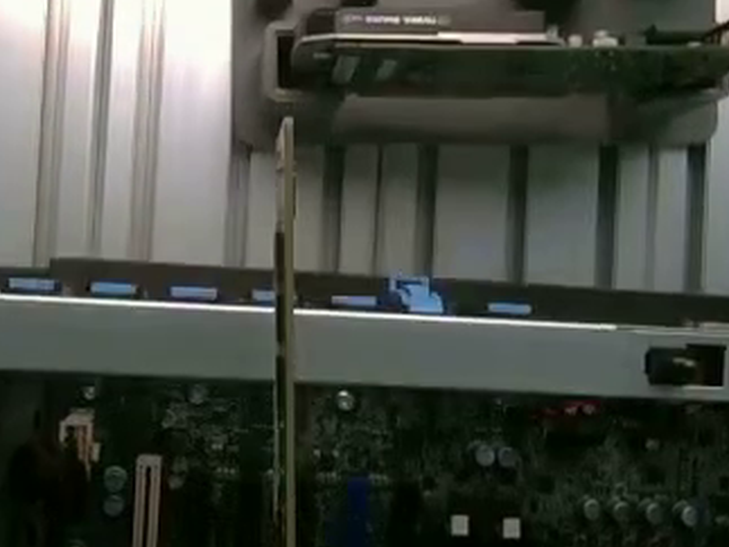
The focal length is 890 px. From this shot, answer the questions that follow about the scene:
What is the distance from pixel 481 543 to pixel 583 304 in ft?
0.344

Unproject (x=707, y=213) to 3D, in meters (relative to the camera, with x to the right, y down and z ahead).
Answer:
(0.147, -0.026, 0.410)

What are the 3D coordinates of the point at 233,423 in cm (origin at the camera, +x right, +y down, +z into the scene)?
(-5.2, 6.0, 34.9)

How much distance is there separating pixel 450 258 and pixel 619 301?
70 mm

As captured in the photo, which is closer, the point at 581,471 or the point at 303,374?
the point at 303,374

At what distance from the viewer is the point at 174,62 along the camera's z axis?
0.364 m

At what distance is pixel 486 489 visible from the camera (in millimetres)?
367

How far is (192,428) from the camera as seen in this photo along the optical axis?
1.135 feet

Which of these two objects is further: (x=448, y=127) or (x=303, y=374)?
(x=448, y=127)

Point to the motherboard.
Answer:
(511, 507)

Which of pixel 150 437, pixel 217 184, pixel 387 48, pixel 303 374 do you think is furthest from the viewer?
pixel 217 184

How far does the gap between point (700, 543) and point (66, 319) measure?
29.7cm

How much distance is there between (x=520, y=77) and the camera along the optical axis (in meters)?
0.342

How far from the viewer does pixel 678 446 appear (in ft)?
1.260

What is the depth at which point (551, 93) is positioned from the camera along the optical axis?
36.4 cm

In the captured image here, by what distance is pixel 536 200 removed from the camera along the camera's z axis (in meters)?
0.395

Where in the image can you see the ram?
[285,349]

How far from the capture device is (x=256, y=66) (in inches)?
14.40

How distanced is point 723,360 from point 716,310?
0.170 meters
